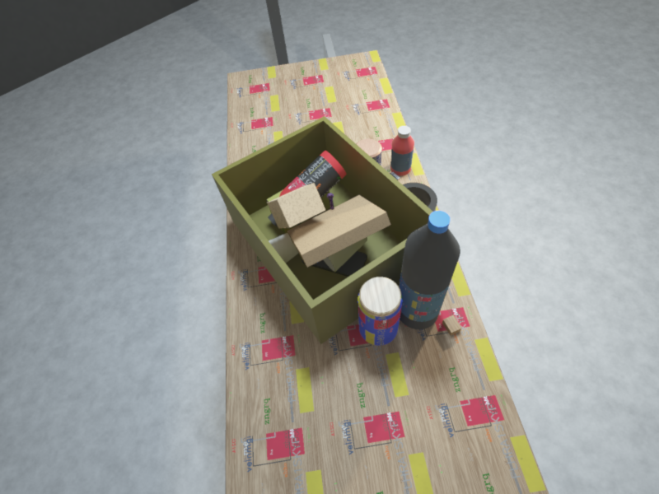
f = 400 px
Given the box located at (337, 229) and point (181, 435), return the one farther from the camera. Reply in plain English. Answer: Of the box located at (337, 229) and point (181, 435), the more distant from the viewpoint is point (181, 435).
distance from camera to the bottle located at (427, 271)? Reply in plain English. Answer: The camera depth at the bottle located at (427, 271) is 62.3 cm.
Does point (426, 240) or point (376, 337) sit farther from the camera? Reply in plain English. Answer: Of point (426, 240) and point (376, 337), the camera is farther from point (376, 337).
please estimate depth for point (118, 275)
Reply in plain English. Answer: Measured from the camera, point (118, 275) is 208.4 cm away.
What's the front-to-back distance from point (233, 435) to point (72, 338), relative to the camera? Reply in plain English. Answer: Behind point (233, 435), at a greater camera distance, sits point (72, 338), by 117.2 cm.
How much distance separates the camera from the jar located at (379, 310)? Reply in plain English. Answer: Looking through the camera, the jar located at (379, 310) is about 68.0 cm away.
